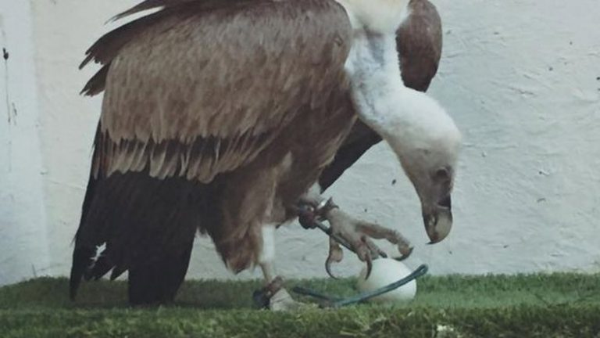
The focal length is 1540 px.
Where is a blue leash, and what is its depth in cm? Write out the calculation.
Position in the image: (362, 296)
Edge pixels: (294, 291), (426, 272)
Size in pixels = sqrt((426 - 294)^2 + (291 - 272)^2) = 133 px
Physical size: about 18.6 cm
Distance = focal length * physical size / size in pixels = 1540 * 18.6 / 133 = 215.4 cm
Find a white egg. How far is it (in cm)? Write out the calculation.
Position in the image: (387, 278)
Edge pixels: (360, 272), (416, 289)
Size in pixels = sqrt((416 - 360)^2 + (289 - 272)^2) = 59 px
Physical size: about 8.4 cm
Distance = focal length * physical size / size in pixels = 1540 * 8.4 / 59 = 219.3 cm
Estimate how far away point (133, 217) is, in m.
2.080
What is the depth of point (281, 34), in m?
1.993
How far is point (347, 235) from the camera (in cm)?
225.6
